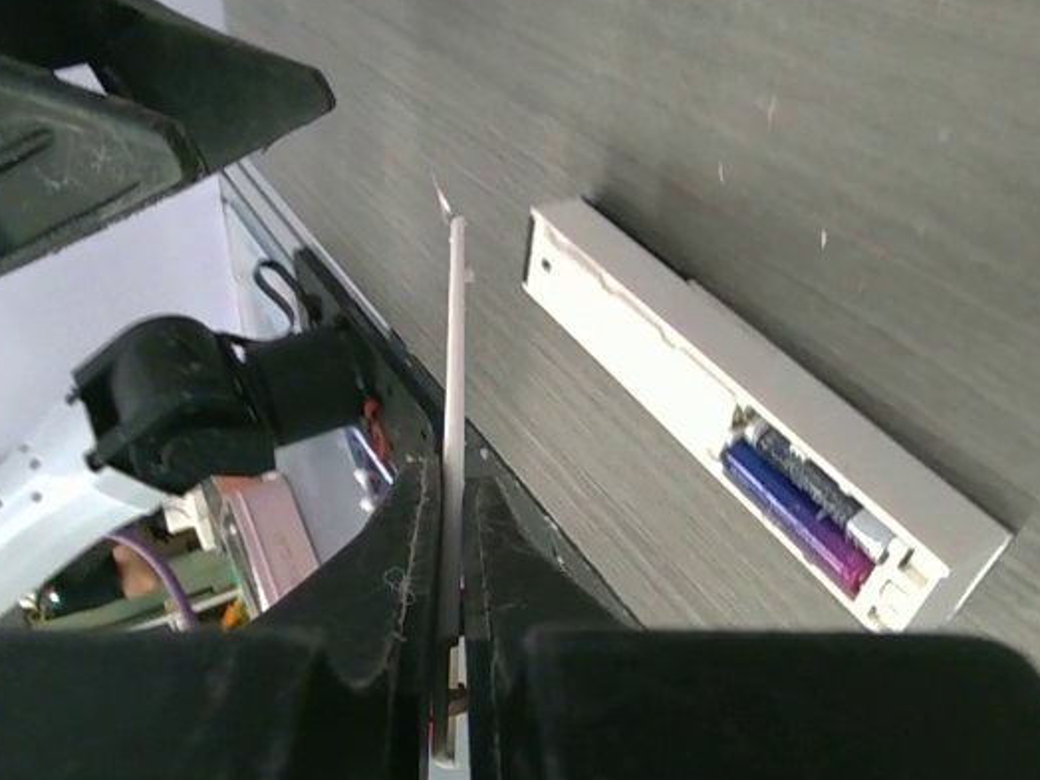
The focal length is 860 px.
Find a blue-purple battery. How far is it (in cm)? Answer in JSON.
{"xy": [753, 475], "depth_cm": 20.6}
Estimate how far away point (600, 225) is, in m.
0.26
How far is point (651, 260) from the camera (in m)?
0.24
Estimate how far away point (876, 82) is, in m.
0.17
